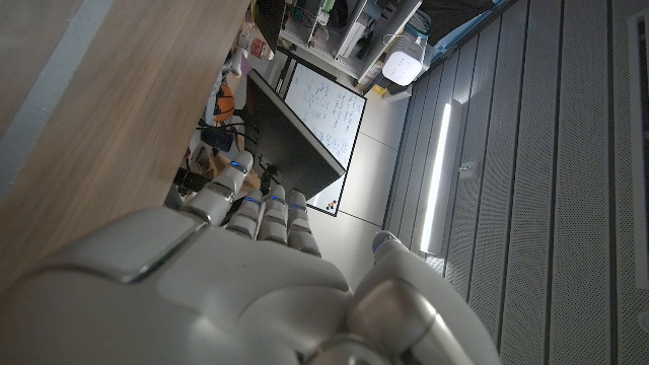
pixel [403, 219] camera distance: 2.18 m
pixel [66, 207] camera distance: 0.18 m
pixel [543, 292] camera distance: 1.09 m
pixel [474, 65] camera distance: 1.94 m
pixel [580, 71] camera distance: 1.21 m
